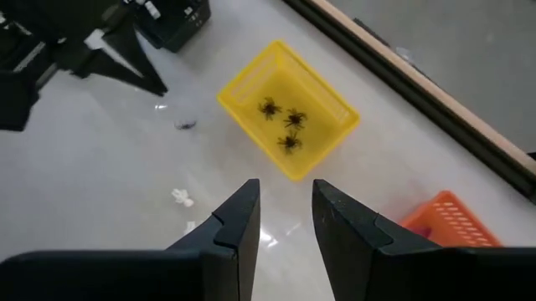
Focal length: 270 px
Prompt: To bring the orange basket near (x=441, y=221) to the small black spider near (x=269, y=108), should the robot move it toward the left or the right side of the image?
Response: left

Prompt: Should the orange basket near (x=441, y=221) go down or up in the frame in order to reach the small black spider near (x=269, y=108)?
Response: up

